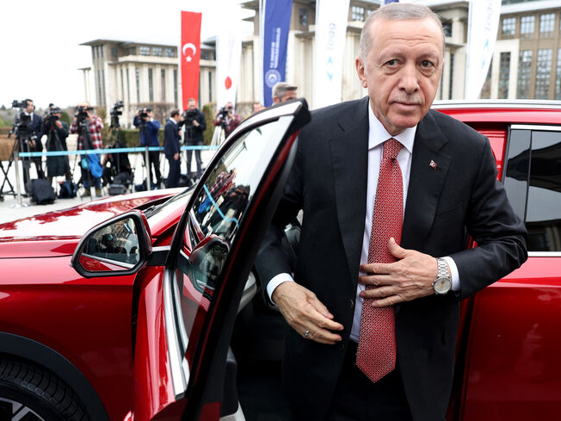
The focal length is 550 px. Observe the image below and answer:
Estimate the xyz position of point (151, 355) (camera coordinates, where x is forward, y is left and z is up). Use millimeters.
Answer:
(1411, 330, -373)

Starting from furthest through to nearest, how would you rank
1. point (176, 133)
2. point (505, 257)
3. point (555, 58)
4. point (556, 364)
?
point (555, 58) > point (176, 133) > point (556, 364) > point (505, 257)

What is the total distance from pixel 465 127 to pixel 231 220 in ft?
2.33

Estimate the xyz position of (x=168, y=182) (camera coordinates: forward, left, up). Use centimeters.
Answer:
(1134, 231, 59)

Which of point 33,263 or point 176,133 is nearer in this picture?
point 33,263

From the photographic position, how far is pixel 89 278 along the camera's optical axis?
6.09ft

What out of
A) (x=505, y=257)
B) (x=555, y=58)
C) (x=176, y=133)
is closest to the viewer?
(x=505, y=257)

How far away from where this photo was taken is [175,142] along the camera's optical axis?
11261 millimetres

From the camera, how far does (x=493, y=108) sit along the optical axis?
198 cm

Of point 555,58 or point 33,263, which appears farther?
point 555,58

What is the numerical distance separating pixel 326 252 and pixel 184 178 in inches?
415

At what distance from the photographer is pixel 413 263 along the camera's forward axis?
132 centimetres

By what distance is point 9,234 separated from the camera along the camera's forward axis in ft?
7.91

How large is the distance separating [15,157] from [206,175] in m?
9.35

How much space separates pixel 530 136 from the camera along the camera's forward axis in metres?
1.85

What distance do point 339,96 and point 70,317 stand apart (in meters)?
11.3

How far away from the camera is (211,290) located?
1.17m

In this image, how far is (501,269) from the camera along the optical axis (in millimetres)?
1372

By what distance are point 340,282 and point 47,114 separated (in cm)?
1046

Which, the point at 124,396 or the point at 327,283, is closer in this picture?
the point at 327,283

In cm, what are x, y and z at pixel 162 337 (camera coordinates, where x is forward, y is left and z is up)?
(141, 30, -33)

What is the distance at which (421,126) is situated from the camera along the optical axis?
1.44 m

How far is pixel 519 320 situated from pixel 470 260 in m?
0.51
